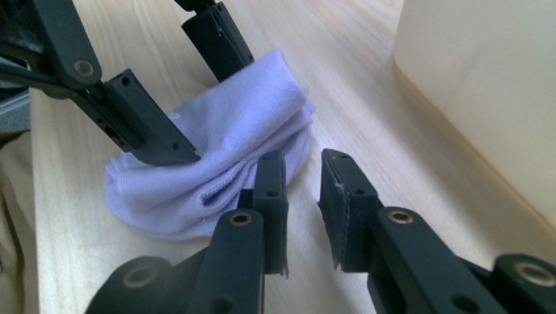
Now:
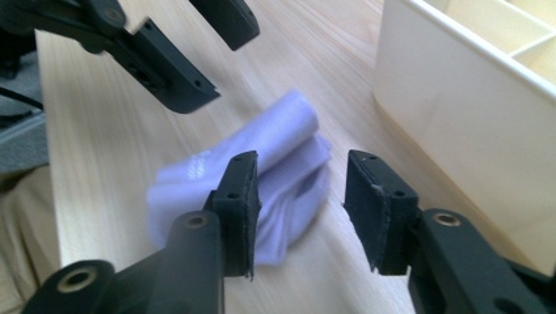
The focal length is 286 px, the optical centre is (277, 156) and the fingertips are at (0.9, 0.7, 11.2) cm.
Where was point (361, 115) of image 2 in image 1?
[378, 81]
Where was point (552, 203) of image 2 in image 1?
out of view
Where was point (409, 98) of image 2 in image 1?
[439, 57]
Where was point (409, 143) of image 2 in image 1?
[432, 112]
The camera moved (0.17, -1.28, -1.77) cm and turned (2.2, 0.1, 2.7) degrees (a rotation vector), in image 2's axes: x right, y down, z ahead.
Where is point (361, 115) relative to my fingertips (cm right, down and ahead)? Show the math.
In image 1: (378, 81)
Lens distortion: small
Corrected for the turn = (378, 81) rotated by (-2.2, -0.1, -2.7) degrees = (373, 88)
Shift in y = 88 − 115 = -27 px
Pixels from centre = 88 − 156 = -68 px
Depth = (focal length × move down − pixels from centre × move ahead) ÷ shift = (286 × (-1.28) − (-68) × (-1.77)) ÷ (-27) = (-366.08 − 120.36) ÷ (-27) = -486.44 ÷ (-27) = 18.0 cm
Right of the camera = (x − centre x) × depth ÷ focal length = (361 − 277) × 18.0 ÷ 286 = 5.3 cm
Down from the camera = (y − centre y) × depth ÷ focal length = (115 − 156) × 18.0 ÷ 286 = -2.6 cm
Offset = (right, down, depth) − fingertips = (5.3, -2.6, 18.0) − (0.9, 0.7, 11.2) = (4.4, -3.3, 6.8) cm
Between the fingers? no
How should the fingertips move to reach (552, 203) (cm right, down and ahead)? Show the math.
In image 1: out of view, so can't triangulate
Estimated depth ≈ 9.8 cm
Right of the camera = (x − centre x) × depth ÷ focal length = (552 − 277) × 9.8 ÷ 286 = 9.4 cm
Down from the camera = (y − centre y) × depth ÷ focal length = (203 − 156) × 9.8 ÷ 286 = 1.6 cm
Offset = (right, down, depth) − fingertips = (9.4, 1.6, 9.8) − (0.9, 0.7, 11.2) = (8.5, 0.9, -1.4) cm
Between the fingers? no
